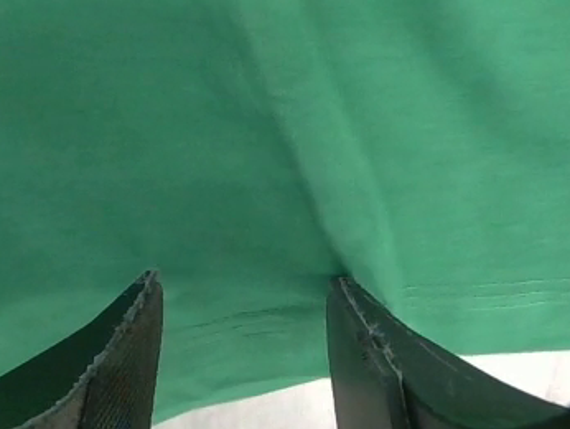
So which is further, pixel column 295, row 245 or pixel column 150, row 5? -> pixel column 295, row 245
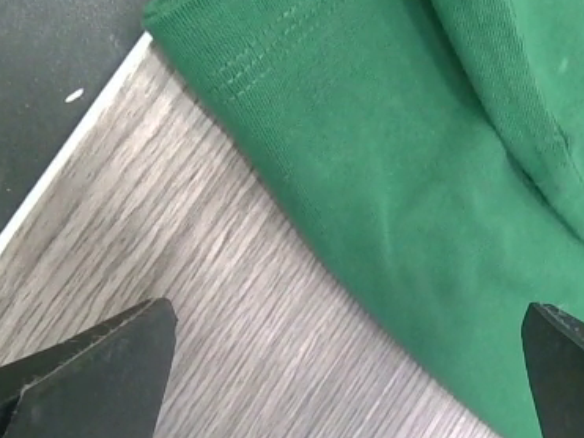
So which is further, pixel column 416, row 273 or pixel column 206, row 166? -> pixel column 416, row 273
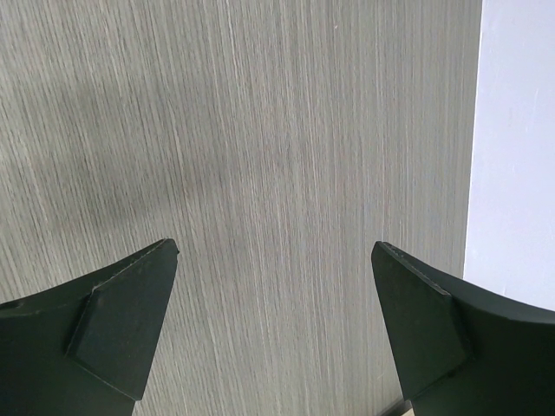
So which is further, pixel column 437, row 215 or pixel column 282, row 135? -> pixel column 437, row 215
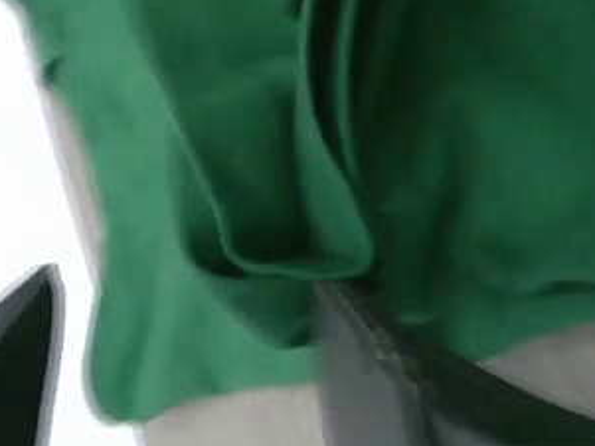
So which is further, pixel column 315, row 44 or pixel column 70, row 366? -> pixel column 70, row 366
